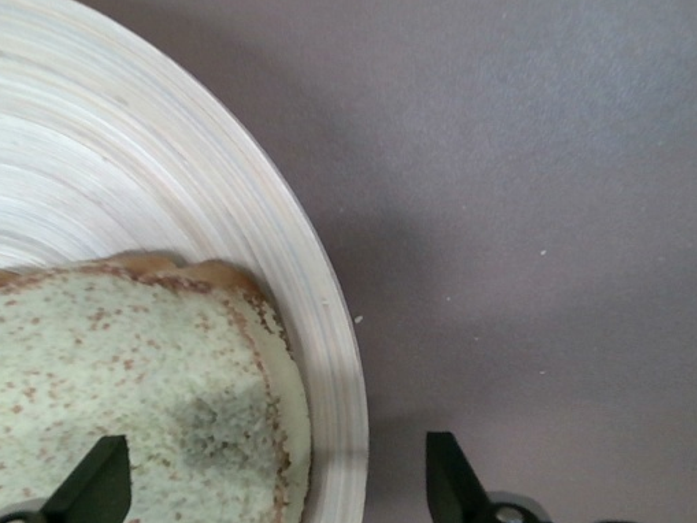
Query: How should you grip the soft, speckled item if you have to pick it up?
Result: I should pinch it gently by its sides so that I don't squash or tear it.
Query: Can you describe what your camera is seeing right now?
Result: A slice of what looks like bread, pale with brown specks, rests on a round, whitish streaked plate at the left. The plate sits on a plain grey surface with a few tiny crumbs or specks on it. The dark tips of my gripper show at the bottom of the view.
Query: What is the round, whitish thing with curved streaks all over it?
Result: A plate.
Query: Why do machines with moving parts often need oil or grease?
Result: Lubrication reduces friction, so the parts move smoothly and wear out more slowly.
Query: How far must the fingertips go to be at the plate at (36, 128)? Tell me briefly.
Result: The gap between the jaw tips and the plate at (36, 128) is about 5.2 inches.
